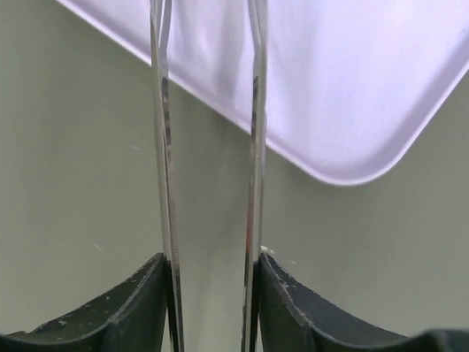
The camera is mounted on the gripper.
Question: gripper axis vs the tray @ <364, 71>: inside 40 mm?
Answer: no

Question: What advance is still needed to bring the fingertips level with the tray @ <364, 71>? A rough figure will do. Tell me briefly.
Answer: Still 89 mm.

